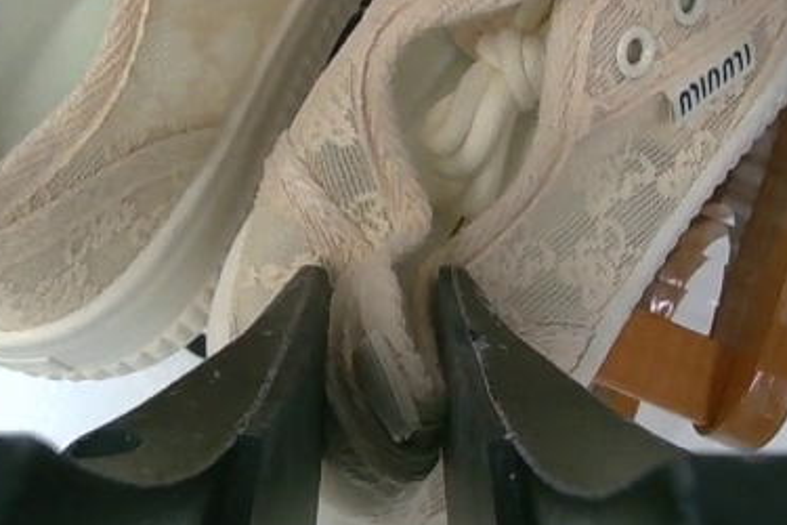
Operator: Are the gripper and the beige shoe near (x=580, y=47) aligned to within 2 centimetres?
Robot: No.
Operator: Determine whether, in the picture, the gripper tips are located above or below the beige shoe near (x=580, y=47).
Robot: Below.
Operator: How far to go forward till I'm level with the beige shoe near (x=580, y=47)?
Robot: About 0.6 inches.
